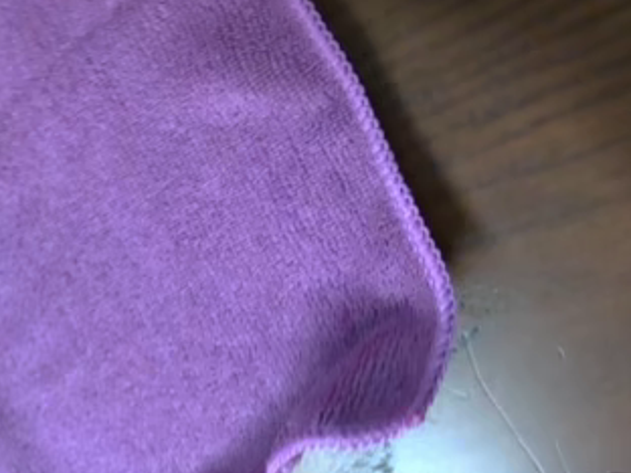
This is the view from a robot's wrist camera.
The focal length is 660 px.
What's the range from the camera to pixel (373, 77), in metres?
0.162 metres

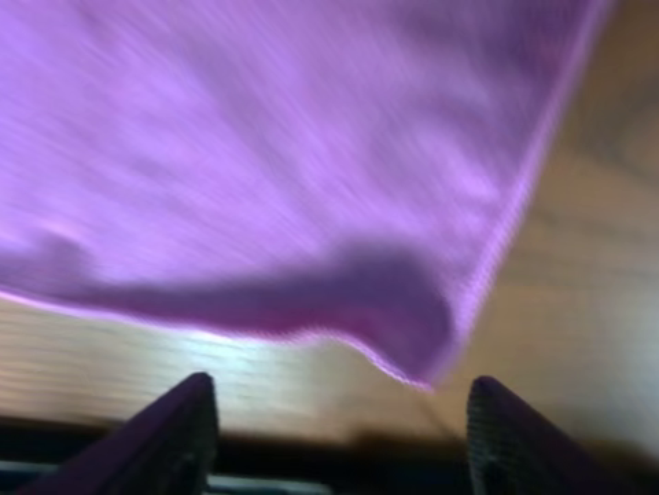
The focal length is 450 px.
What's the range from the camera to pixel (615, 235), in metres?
0.179 metres

